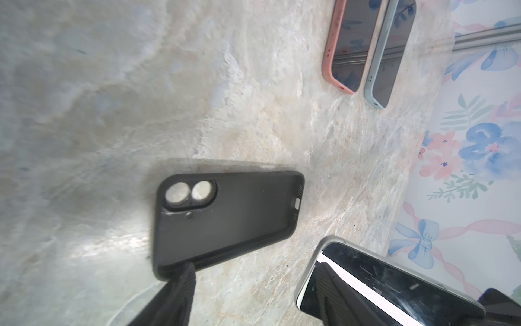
Q: From the camera's view, which way should the gripper move to reach the pink-cased phone at (328, 62): right or left?
A: Right.
Q: From the wrist camera's view, if the gripper slides left, is it moving toward or away from the pale-cased phone at (374, 84)?
A: Away from.
Q: The pale-cased phone at (374, 84) would fall on which page of a book spread, right or left, if the image is printed as-is?
A: Right.
